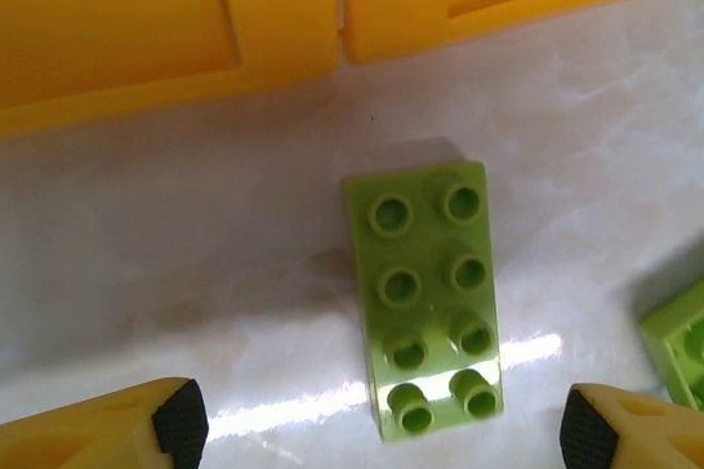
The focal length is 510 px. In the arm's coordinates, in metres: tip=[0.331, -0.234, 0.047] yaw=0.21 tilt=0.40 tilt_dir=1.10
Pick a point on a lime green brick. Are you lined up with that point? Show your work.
Lime green brick: pixel (422, 298)
Spot straight below the gripper: (349, 343)
Error right in the picture ~ 0.014 m
Error up in the picture ~ 0.013 m
Picture right, in the arm's axes = (cos(yaw), sin(yaw)) = (cos(0.21), sin(0.21)) = (0.978, 0.208)
Picture up, in the arm's axes = (-sin(yaw), cos(yaw)) = (-0.208, 0.978)
Move = error right * picture right + error up * picture up = 0.014 * (0.978, 0.208) + 0.013 * (-0.208, 0.978) = (0.011, 0.016) m
New position = tip + move = (0.331, -0.234) + (0.011, 0.016) = (0.342, -0.218) m
Length of the move = sqrt(0.011**2 + 0.016**2) = 0.019 m
Lined up (within 0.02 m)? 0.019 < 0.02, so yes
